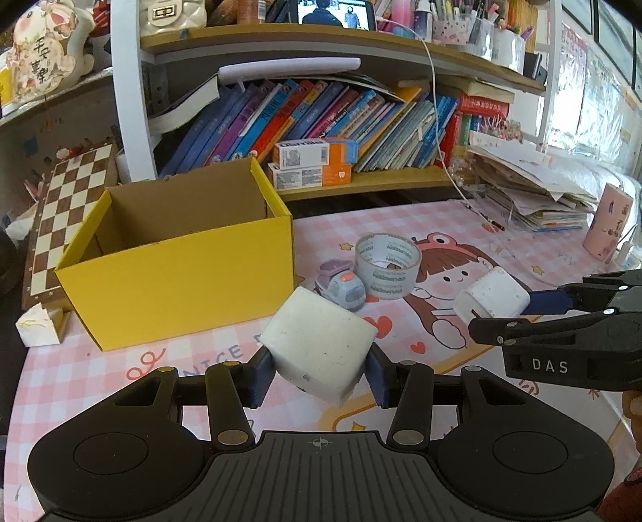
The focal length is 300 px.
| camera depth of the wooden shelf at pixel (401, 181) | 573 millimeters |
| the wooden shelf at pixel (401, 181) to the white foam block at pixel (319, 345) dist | 517 millimeters |
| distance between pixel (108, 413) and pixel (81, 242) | 296 millimeters |
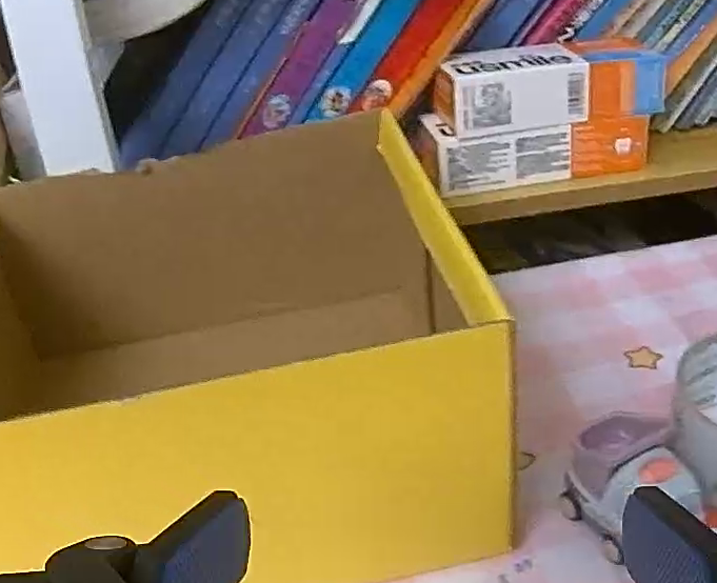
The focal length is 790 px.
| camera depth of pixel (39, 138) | 400 millimeters |
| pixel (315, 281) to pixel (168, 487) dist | 227 millimeters |
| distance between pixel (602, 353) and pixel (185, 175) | 246 millimeters |
